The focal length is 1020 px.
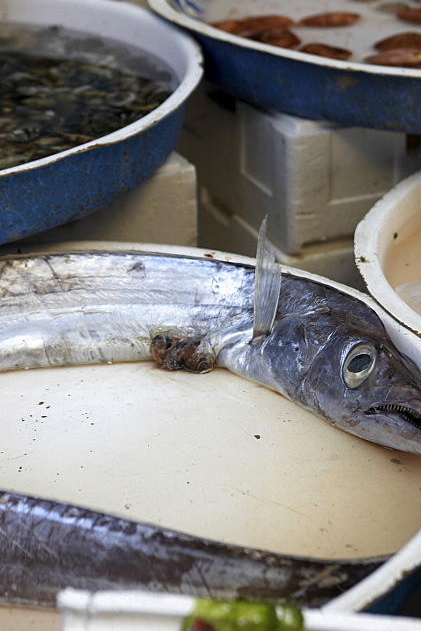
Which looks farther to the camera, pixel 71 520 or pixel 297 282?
pixel 297 282

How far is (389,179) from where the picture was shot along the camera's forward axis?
2.50 meters

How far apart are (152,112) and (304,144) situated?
1.49 ft

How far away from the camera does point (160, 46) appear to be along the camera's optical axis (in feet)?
8.28

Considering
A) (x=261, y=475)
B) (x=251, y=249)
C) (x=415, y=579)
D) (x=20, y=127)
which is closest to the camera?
(x=415, y=579)

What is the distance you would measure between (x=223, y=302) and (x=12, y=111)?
2.50ft

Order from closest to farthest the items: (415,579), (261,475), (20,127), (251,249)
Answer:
(415,579) → (261,475) → (20,127) → (251,249)

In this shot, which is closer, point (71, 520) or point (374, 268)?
point (71, 520)

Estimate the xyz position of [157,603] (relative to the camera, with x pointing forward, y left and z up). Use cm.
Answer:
(99, 5, -28)

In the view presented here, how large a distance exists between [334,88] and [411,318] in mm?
742

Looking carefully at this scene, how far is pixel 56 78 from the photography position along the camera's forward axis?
8.09 ft

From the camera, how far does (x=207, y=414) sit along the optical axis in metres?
1.74

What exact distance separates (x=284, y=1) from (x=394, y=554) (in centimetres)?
203

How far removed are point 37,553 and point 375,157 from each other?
4.65 ft

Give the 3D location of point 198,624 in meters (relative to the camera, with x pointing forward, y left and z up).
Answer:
(0.95, 0.01, -0.28)

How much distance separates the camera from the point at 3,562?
1391 millimetres

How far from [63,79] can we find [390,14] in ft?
3.15

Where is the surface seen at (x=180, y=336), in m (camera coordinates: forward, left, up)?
(1.85, 0.05, -0.04)

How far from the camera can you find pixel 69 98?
2341 mm

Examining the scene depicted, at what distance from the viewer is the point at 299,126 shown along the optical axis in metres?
2.36

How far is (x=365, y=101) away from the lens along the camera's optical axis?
2.21m

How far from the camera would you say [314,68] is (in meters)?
2.22
